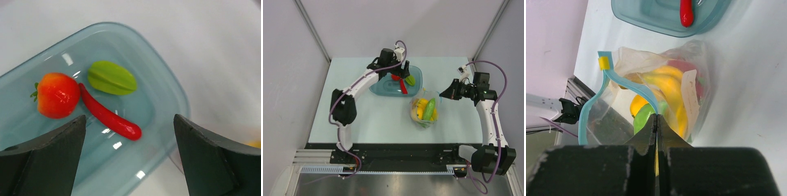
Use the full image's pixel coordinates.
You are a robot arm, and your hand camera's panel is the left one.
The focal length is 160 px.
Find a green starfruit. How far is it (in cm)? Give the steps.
Pixel: (112, 77)
Endpoints: (88, 70), (136, 86)
Span in the image = sqrt((136 - 88)^2 + (86 - 70)^2) = 51 px
Real span ≈ 9.8 cm
Depth = focal length * real span / span in the image = 160 * 9.8 / 51 = 30.7 cm
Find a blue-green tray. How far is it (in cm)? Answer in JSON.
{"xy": [180, 94], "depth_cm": 37.3}
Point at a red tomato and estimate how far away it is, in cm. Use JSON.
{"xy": [57, 94], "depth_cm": 24.9}
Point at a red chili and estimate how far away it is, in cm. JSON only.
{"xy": [107, 116], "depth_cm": 30.0}
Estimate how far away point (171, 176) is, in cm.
34.3
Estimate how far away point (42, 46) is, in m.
0.327
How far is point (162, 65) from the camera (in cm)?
37.5
